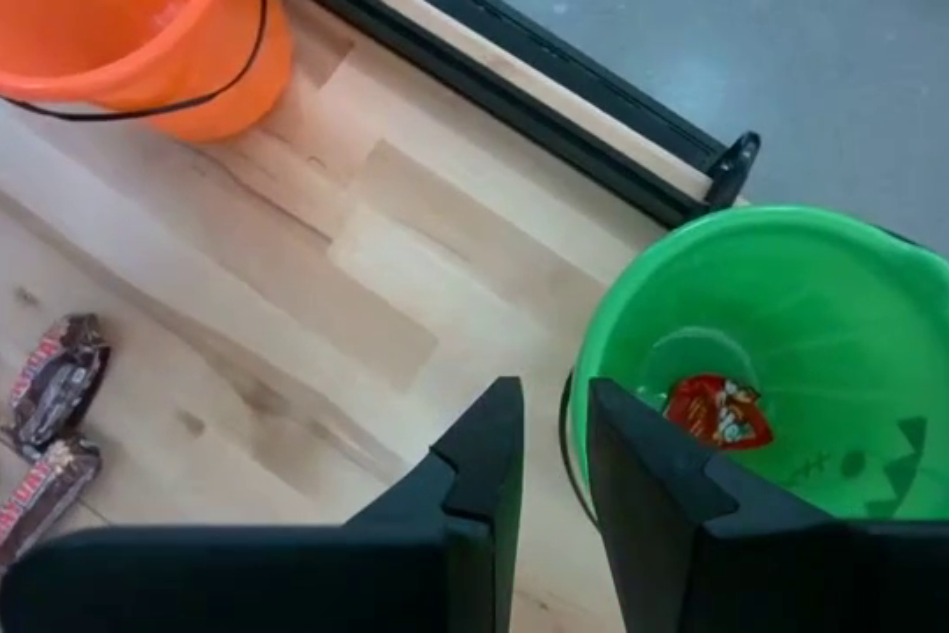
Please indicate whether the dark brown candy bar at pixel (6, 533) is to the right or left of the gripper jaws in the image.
Left
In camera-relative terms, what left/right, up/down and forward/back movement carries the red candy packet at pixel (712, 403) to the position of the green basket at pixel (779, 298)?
Right 1.1 inches, up 2.3 inches, back 0.8 inches
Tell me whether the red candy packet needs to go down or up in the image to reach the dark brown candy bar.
Down
